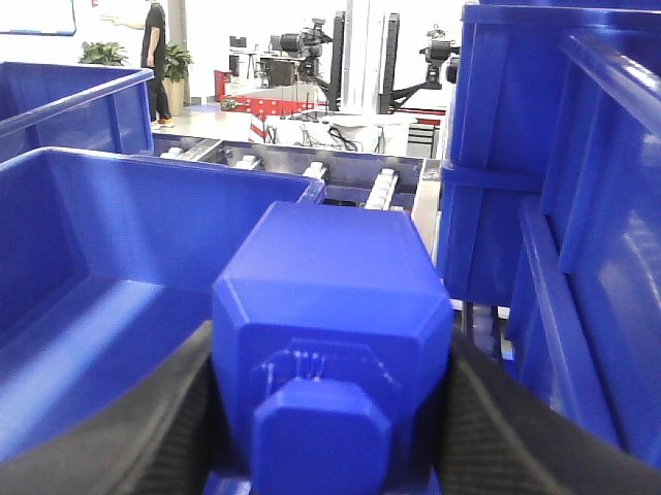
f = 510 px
Checking: how far is the deep blue bin at pixel (x=115, y=236) from my camera right now? Measure in inches. Answer in a sentence.
The depth of the deep blue bin at pixel (x=115, y=236) is 24.8 inches.
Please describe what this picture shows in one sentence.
A blue, faceted object sits front and centre between blurry black gripper parts, with blue bins on a rack with roller tracks behind it and a bright room with a person and plants in the background.
Pixel (x=86, y=432) or pixel (x=604, y=199), farther from camera? Answer in a sentence.
Of the pair pixel (x=86, y=432) and pixel (x=604, y=199), the one farther out is pixel (x=604, y=199).
closest to cam between pixel (x=445, y=424) and pixel (x=473, y=138)? Answer in a sentence.
Weighing pixel (x=445, y=424) against pixel (x=473, y=138) for camera distance, the nearer is pixel (x=445, y=424).
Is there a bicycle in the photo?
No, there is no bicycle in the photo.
I'd like the distance from the camera to pixel (x=598, y=417). Measure in inches. Tell me briefly.
Looking through the camera, pixel (x=598, y=417) is about 10.8 inches away.
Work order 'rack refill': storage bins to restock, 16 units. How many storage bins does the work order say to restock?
The work order says to restock 16 units.
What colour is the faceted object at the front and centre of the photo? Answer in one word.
Blue
